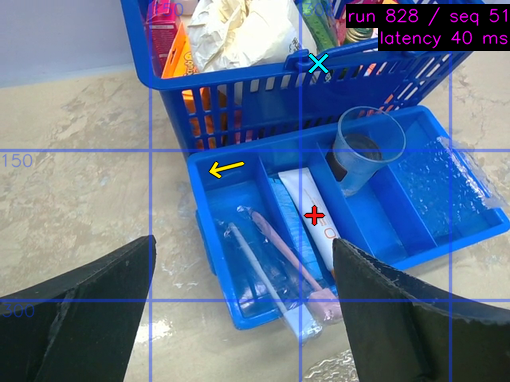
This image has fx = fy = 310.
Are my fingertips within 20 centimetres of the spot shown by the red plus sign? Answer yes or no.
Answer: no
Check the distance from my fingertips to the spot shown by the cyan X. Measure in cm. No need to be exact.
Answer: about 20 centimetres
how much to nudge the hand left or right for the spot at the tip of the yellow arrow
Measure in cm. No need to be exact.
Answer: left by 5 centimetres
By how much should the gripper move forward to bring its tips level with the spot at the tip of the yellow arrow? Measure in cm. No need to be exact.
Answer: about 20 centimetres
